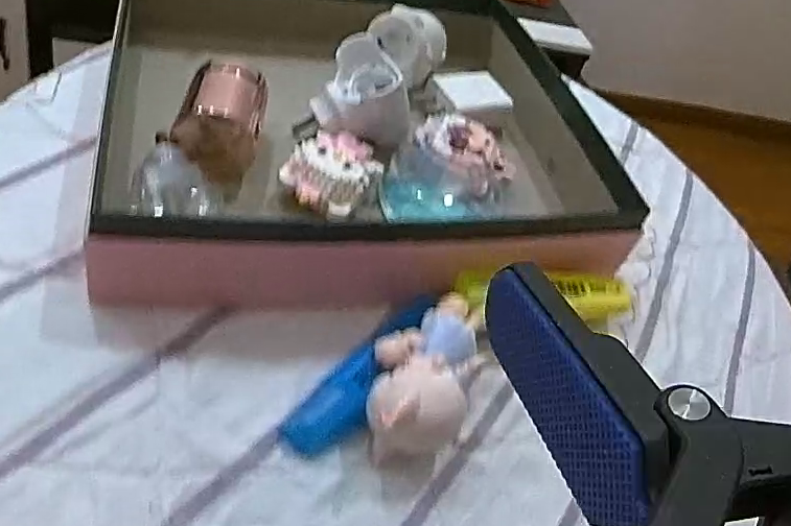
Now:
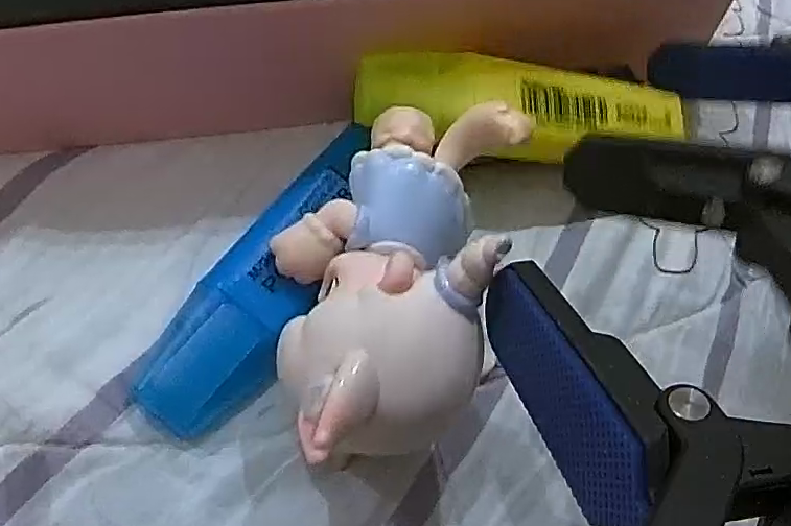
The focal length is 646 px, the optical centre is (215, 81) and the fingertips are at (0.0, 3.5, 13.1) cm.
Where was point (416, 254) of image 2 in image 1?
[449, 358]
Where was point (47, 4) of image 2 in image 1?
[224, 232]
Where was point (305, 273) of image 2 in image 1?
[390, 362]
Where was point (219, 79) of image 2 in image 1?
[327, 280]
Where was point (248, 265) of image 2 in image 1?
[345, 380]
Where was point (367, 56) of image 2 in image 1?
[413, 276]
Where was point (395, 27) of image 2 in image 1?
[431, 262]
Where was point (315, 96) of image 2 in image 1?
[376, 293]
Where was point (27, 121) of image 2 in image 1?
[208, 291]
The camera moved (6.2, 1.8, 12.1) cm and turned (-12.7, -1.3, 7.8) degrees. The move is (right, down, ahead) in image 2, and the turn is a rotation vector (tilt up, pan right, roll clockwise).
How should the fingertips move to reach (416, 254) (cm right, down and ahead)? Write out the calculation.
Match in image 1: (449, 358)
Lens distortion: too large to triangulate
Depth ≈ 11.8 cm
Right of the camera ≈ 3.9 cm
Down from the camera ≈ 3.4 cm
Offset = (right, down, depth) - fingertips = (3.9, 3.4, 11.8) - (0.0, 3.5, 13.1) = (3.9, -0.1, -1.3) cm
Between the fingers? maybe
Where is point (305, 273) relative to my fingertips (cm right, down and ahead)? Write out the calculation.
Match in image 1: (390, 362)
Lens distortion: too large to triangulate
Depth ≈ 12.7 cm
Right of the camera = (x - centre x) * depth / focal length = (305 - 215) * 12.7 / 646 = 1.8 cm
Down from the camera = (y - centre y) * depth / focal length = (273 - 81) * 12.7 / 646 = 3.8 cm
Offset = (right, down, depth) - fingertips = (1.8, 3.8, 12.7) - (0.0, 3.5, 13.1) = (1.8, 0.3, -0.4) cm
Between the fingers? yes
